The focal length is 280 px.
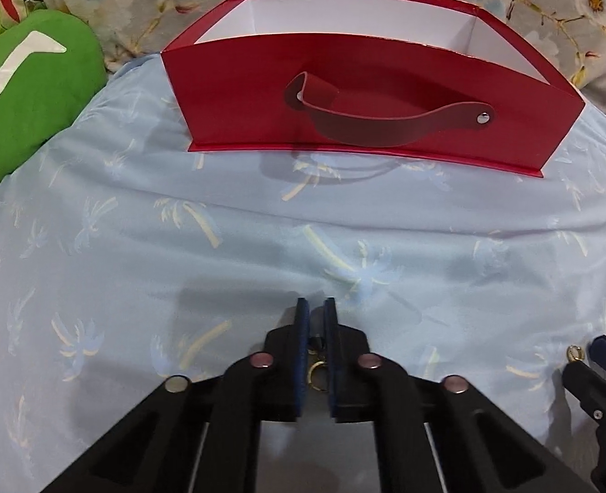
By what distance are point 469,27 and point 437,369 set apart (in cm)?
42.6

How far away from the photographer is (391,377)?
71 millimetres

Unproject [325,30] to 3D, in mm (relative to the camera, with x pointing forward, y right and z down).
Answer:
(303, 28, -297)

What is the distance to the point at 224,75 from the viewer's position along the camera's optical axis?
0.153 meters

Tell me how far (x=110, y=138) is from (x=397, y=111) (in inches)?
11.08

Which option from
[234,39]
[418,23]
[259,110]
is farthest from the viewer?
[418,23]

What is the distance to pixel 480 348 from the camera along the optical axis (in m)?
0.112

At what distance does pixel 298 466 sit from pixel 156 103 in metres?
0.332

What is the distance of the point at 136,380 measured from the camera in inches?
4.30

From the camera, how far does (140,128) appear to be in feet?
0.775

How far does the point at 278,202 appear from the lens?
0.173 m

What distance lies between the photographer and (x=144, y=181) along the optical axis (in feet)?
0.626

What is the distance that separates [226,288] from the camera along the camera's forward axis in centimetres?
13.5

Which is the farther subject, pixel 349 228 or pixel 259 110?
pixel 259 110

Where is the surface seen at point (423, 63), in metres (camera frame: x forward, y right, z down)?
(0.131, 0.072, -0.110)

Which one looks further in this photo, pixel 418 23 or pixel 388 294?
pixel 418 23

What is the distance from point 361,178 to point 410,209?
0.132ft

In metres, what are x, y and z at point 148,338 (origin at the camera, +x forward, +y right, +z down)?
(0.122, -0.079, 0.047)

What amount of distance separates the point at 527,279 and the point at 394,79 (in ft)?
0.486

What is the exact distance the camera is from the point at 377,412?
0.210 ft

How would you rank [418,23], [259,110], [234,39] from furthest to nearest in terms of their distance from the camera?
[418,23] → [259,110] → [234,39]

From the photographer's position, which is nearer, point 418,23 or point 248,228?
point 248,228

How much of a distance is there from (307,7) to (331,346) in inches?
15.51
